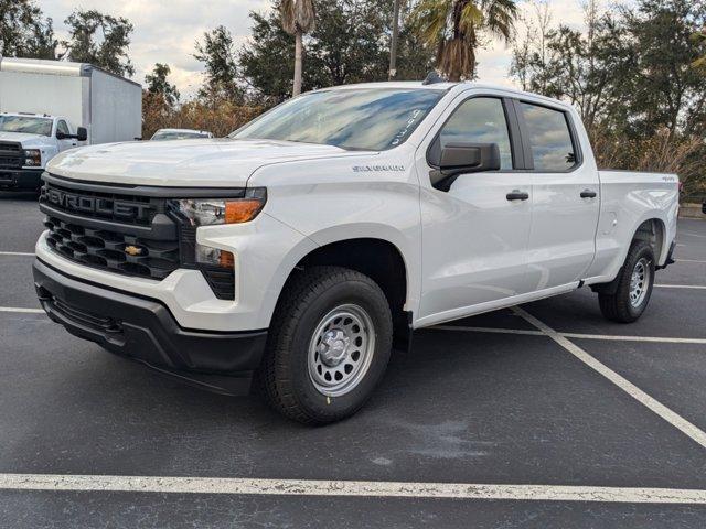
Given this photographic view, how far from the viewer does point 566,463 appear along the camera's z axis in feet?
11.1

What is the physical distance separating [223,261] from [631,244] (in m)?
4.46

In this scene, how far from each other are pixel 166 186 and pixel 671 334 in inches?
193

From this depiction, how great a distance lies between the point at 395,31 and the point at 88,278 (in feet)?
55.9

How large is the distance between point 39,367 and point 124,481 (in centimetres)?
169

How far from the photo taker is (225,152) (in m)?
3.50

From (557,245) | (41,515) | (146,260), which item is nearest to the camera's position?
(41,515)

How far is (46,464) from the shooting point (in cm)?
310

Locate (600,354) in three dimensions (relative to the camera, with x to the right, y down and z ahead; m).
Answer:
(1.95, 0.71, 5.34)

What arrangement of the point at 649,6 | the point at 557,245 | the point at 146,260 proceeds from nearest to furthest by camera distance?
the point at 146,260 < the point at 557,245 < the point at 649,6

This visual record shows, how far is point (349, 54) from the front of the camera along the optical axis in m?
36.9

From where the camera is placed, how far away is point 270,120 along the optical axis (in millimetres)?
4984

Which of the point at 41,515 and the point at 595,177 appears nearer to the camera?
the point at 41,515

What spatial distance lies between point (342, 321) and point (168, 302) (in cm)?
99

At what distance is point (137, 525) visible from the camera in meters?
2.67

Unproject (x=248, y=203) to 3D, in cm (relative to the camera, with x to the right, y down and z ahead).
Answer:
(-47, -28, 308)

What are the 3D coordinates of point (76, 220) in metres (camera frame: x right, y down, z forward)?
(-1.42, -0.22, 3.49)

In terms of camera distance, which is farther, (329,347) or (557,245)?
(557,245)

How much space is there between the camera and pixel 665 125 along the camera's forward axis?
3259cm

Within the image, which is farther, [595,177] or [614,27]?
[614,27]

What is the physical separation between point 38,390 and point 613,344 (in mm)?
4369

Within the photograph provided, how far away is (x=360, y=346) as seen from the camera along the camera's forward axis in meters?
3.83

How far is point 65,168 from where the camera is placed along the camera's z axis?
362 cm
